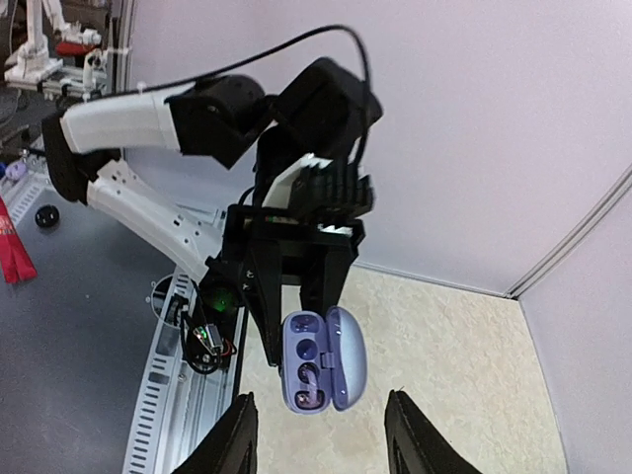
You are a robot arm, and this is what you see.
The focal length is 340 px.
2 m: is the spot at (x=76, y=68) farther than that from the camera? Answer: no
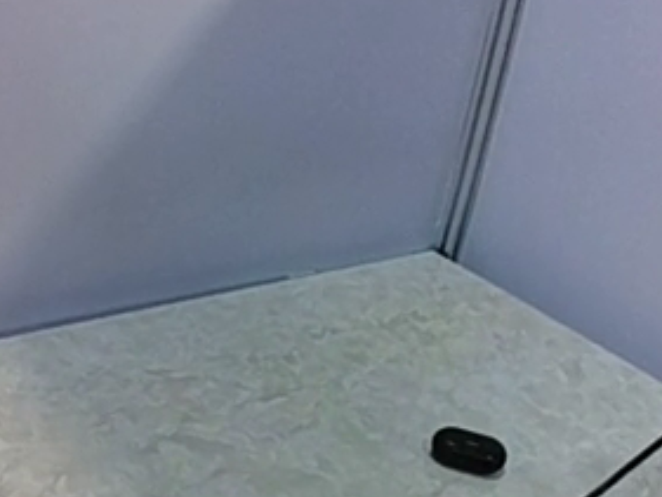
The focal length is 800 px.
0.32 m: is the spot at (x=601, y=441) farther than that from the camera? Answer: yes
